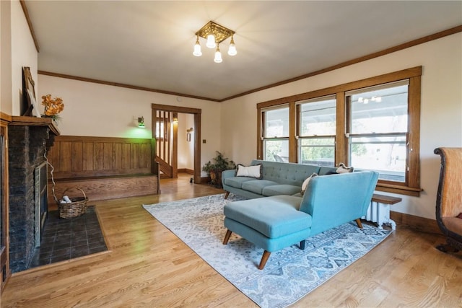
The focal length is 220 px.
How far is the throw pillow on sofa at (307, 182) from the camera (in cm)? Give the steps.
Endpoints: (315, 173), (300, 193)
Actual size ≈ 38.1 cm
Apparent size = √((315 - 300)² + (193 - 173)²) = 25 px
Depth = focal length × actual size / apparent size = 220 × 38.1 / 25 = 335.3 cm
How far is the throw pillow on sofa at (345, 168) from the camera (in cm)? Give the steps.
Endpoints: (336, 169), (353, 169)
Actual size ≈ 26.3 cm
Apparent size = 353 - 336 = 17 px
Depth = focal length × actual size / apparent size = 220 × 26.3 / 17 = 340.4 cm
